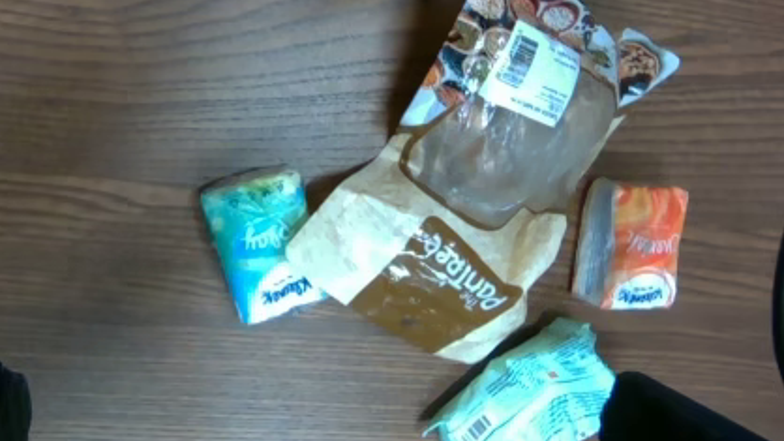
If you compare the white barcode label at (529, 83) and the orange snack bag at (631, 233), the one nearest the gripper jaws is the white barcode label.
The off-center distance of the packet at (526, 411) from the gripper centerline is 128 mm to the right.
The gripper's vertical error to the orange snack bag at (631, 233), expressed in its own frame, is 109 mm down.
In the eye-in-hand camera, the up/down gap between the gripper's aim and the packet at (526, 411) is 208 mm down.
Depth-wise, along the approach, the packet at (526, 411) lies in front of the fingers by 193 mm.
